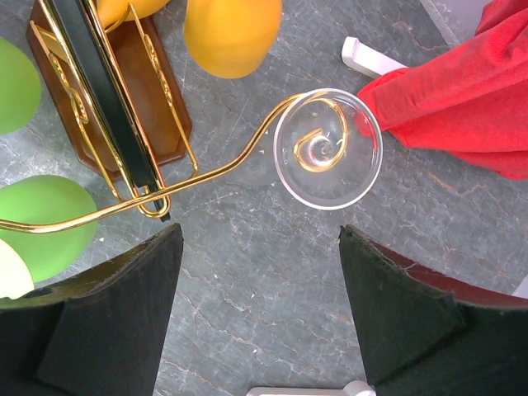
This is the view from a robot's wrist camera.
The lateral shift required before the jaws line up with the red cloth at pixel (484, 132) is 26 cm right.
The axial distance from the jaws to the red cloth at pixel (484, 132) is 21 cm.
